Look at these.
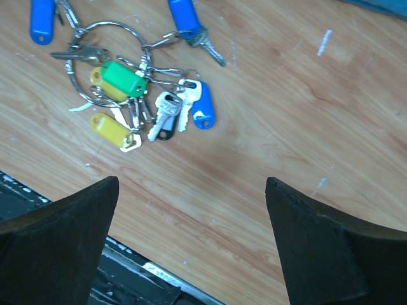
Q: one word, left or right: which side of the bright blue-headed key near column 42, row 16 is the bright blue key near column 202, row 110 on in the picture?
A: Right.
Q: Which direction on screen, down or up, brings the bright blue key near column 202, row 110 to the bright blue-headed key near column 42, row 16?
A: Up.
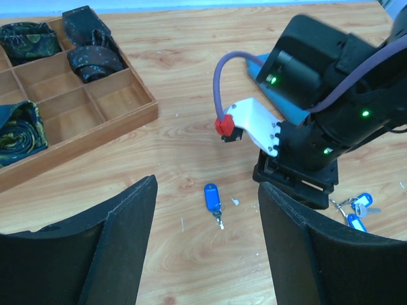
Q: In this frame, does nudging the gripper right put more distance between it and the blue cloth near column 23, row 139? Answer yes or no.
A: Yes.
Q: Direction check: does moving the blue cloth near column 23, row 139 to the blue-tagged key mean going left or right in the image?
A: Right.
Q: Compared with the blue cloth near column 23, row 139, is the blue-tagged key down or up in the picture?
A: Down.
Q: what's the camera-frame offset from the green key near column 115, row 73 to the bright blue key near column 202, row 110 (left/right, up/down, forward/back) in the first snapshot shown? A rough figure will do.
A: Right: 8 centimeters, down: 4 centimeters and forward: 1 centimeter.
